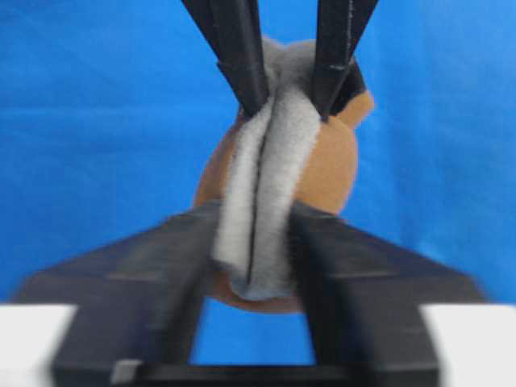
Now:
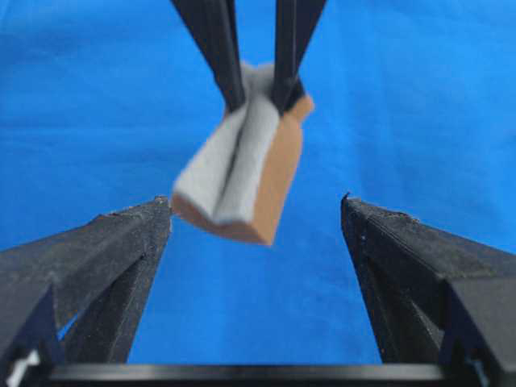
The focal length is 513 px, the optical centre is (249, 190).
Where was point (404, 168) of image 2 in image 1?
[447, 164]
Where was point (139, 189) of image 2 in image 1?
[132, 187]
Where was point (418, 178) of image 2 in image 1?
[464, 178]
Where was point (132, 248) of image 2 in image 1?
on the gripper
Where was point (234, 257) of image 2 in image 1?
hidden
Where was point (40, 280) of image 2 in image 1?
on the gripper
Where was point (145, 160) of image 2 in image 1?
[138, 151]
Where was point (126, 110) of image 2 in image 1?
[112, 87]
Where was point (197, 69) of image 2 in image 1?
[198, 34]
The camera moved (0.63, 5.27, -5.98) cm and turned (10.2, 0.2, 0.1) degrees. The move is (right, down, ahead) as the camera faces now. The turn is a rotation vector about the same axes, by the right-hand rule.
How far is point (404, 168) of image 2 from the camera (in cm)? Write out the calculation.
Same point in image 1: (447, 164)
Lens distortion: small
Corrected for the turn = (447, 164) rotated by (-10.2, -0.2, -0.1) degrees = (446, 255)
Disparity in y = 255 − 168 = 87 px
Pixels from centre = 255 − 190 = 65 px
Depth = (focal length × move down − pixels from centre × move ahead) / disparity = (513 × 5.27 − 65 × (-5.98)) / 87 = (2703.51 − (-388.7)) / 87 = 3092.21 / 87 = 35.5 cm
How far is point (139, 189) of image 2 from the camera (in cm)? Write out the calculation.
Same point in image 1: (132, 187)
Lens distortion: small
Corrected for the turn = (132, 187) rotated by (-10.2, -0.2, -0.1) degrees = (128, 279)
Disparity in y = 279 − 189 = 90 px
Pixels from centre = 279 − 190 = 89 px
Depth = (focal length × move down − pixels from centre × move ahead) / disparity = (513 × 5.27 − 89 × (-5.98)) / 90 = (2703.51 − (-532.22)) / 90 = 3235.73 / 90 = 36.0 cm
